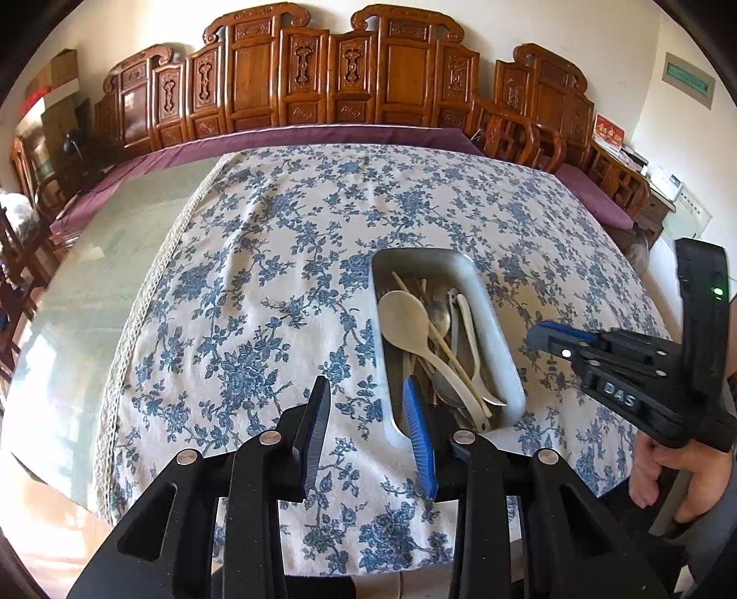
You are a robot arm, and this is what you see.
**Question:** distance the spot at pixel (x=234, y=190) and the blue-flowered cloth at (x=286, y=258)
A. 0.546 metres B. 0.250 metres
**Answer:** B

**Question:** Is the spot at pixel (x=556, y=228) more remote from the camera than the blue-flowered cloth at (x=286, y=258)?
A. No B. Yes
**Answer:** B

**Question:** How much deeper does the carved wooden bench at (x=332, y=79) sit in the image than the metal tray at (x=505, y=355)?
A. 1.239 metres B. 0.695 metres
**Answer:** B

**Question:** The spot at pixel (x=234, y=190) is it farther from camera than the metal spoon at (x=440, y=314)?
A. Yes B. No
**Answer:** A

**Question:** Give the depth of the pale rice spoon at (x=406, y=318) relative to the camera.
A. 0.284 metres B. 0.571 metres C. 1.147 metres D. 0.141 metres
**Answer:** A

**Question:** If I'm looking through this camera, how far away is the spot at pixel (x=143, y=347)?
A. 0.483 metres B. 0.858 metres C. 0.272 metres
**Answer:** C

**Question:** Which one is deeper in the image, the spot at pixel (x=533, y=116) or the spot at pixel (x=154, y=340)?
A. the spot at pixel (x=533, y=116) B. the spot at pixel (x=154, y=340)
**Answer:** A

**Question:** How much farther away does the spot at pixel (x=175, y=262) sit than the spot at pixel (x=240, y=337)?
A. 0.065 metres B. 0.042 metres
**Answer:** A

